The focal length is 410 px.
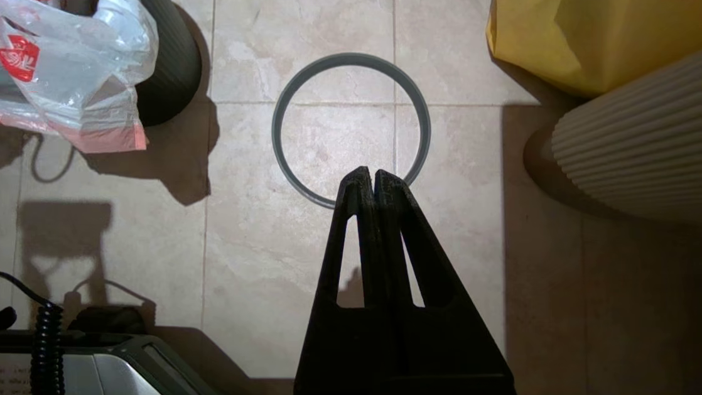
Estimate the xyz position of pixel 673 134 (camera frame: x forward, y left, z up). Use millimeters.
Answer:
(381, -302, 59)

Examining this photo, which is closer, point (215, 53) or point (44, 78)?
point (44, 78)

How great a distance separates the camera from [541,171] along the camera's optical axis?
24.36 inches

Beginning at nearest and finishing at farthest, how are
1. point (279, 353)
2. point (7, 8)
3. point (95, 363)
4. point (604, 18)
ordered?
1. point (7, 8)
2. point (95, 363)
3. point (604, 18)
4. point (279, 353)

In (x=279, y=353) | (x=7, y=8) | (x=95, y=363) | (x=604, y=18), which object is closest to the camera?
(x=7, y=8)

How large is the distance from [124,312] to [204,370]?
0.488ft

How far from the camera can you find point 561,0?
0.526m

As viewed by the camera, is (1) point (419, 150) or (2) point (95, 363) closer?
(2) point (95, 363)

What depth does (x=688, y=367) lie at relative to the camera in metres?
0.648

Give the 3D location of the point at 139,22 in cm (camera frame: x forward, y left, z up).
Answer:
(38.0, 20.4, 16.9)

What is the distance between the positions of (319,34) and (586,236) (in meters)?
0.546

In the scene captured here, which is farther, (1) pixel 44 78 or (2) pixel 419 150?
(2) pixel 419 150

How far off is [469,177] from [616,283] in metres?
0.292

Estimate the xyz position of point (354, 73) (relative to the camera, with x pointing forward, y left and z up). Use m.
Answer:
(0.658, -0.005, 0.202)

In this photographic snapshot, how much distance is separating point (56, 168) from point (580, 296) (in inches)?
34.22

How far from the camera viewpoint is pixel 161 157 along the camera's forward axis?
0.640 meters

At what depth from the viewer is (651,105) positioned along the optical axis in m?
0.401

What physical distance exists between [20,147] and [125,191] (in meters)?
0.190

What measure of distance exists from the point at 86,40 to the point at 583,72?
581 millimetres

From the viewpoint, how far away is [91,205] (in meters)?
0.632

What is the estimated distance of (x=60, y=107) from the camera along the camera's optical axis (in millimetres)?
336

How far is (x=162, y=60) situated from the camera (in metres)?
0.536

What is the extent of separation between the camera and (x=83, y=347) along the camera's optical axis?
1.252ft
